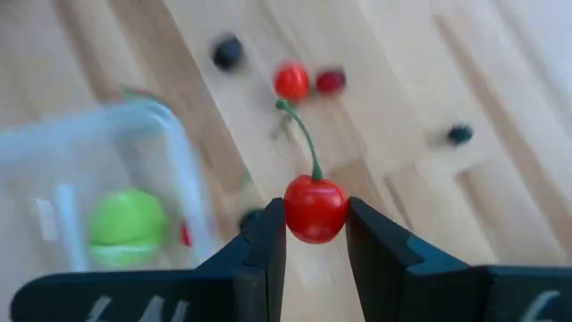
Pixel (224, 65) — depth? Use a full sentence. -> The range from the camera to pixel (224, 65) is 21.5 cm.
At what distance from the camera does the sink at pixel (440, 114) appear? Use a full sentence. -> I can't tell, because I don't see any sink.
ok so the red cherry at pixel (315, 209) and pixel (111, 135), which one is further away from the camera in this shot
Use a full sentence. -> Out of the red cherry at pixel (315, 209) and pixel (111, 135), the one further from the camera is pixel (111, 135).
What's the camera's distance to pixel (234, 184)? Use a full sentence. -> Pixel (234, 184) lies at roughly 22.4 cm from the camera.
